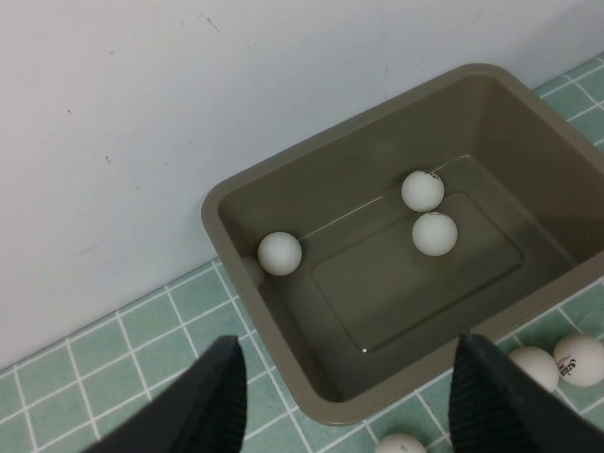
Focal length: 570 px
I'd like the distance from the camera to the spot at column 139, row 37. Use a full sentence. Relative to the camera, the spot at column 139, row 37 sits at a depth of 34.6 cm.
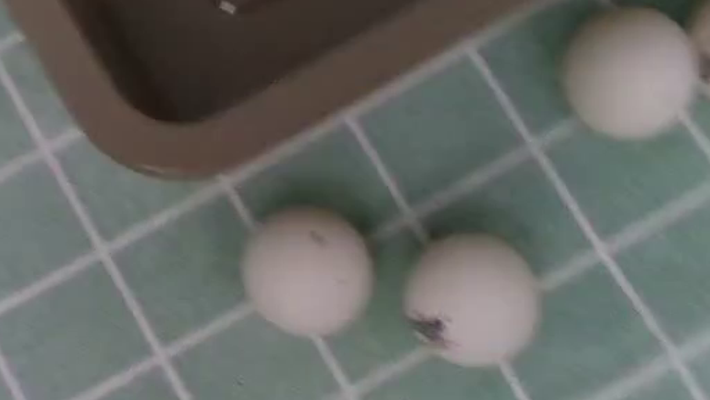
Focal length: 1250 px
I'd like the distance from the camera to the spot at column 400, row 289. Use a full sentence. Relative to the camera, the spot at column 400, row 289 sits at a depth of 41.4 cm.
